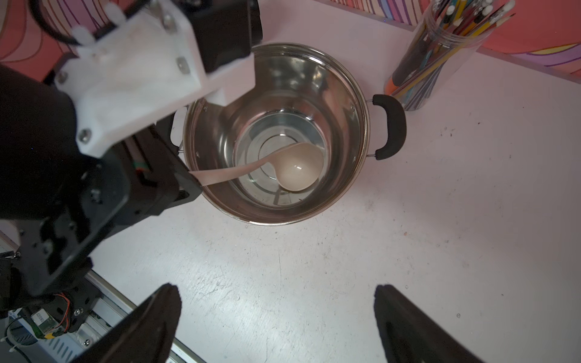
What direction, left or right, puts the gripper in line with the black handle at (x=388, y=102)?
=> Right.
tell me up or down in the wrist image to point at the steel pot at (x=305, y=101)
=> Up.
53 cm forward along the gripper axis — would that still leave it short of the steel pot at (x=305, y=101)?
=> No.
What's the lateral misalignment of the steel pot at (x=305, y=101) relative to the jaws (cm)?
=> Right by 4 cm.
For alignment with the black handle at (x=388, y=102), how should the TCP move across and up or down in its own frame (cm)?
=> Right by 14 cm, then up by 5 cm.
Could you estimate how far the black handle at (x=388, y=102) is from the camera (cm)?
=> 27 cm.
